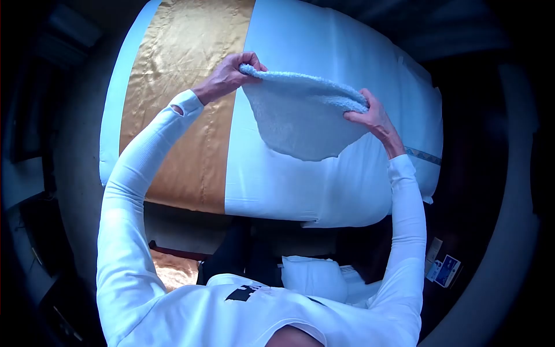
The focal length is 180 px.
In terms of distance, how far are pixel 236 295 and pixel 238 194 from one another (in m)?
0.444

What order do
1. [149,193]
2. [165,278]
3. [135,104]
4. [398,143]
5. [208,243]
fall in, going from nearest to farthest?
[398,143] < [135,104] < [149,193] < [165,278] < [208,243]

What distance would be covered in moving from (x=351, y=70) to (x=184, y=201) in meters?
0.897

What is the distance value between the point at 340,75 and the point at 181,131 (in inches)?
26.55

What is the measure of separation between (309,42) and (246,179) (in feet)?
2.057

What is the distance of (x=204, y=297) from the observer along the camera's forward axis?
0.653ft

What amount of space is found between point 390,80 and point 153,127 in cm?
97.9

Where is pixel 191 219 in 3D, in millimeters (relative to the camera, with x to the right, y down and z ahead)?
(-507, 283, 1002)

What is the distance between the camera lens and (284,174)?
2.196ft

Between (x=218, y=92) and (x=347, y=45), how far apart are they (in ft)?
2.331

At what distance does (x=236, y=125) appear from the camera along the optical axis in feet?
1.993

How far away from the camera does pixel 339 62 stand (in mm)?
623

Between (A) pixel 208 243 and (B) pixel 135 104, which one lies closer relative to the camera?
(B) pixel 135 104

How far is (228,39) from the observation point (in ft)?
1.767

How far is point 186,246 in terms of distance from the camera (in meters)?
1.028

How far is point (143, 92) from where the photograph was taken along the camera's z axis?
1.662ft

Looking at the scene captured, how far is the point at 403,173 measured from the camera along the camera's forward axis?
0.878ft

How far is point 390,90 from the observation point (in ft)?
2.218

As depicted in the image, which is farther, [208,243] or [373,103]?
[208,243]

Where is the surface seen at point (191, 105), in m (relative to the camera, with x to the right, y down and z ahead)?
(-0.127, -0.106, 0.242)

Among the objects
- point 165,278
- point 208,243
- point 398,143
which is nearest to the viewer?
point 398,143

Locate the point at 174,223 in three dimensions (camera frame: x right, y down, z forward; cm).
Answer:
(-65.3, 32.8, 102.4)

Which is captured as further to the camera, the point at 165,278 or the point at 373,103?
the point at 165,278
